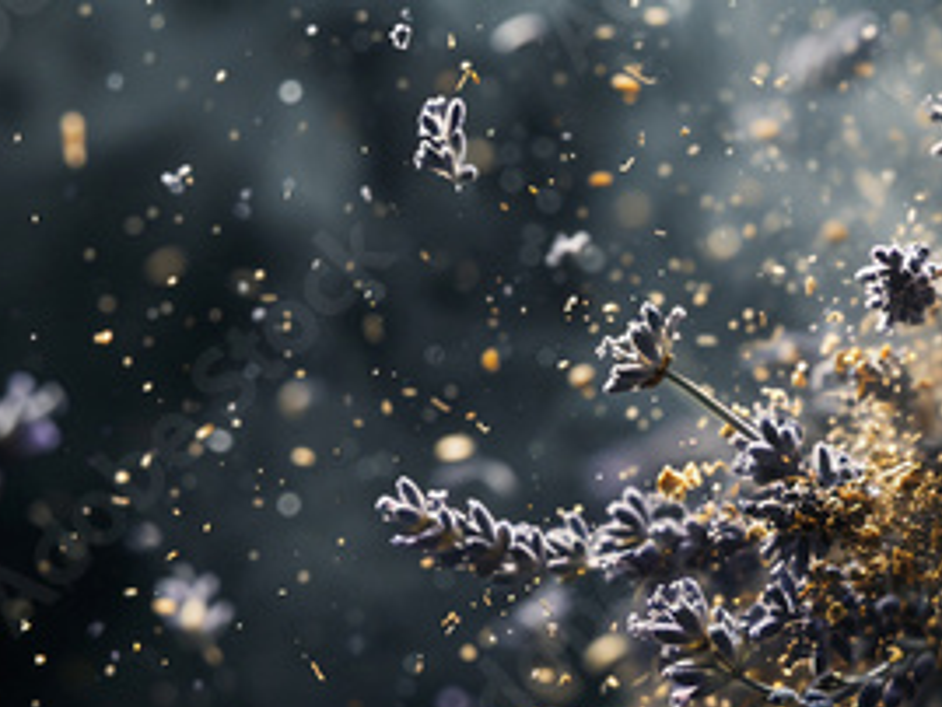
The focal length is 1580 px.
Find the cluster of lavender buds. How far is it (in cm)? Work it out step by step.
Location: (481, 537)
Edges: (376, 509), (586, 561)
Size in pixels = √((586 − 376)² + (561 − 509)²) = 216 px
True size ≈ 4.6 cm
Depth = focal length × true size / size in pixels = 1580 × 4.6 / 216 = 33.6 cm
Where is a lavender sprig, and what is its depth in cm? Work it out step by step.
Location: (656, 362)
Edges: (611, 337), (754, 435)
Size in pixels = √((754 − 611)² + (435 − 337)²) = 173 px
True size ≈ 3.6 cm
Depth = focal length × true size / size in pixels = 1580 × 3.6 / 173 = 32.9 cm
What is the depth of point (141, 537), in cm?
35.2
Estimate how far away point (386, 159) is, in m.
0.357
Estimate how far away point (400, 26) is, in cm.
35.8
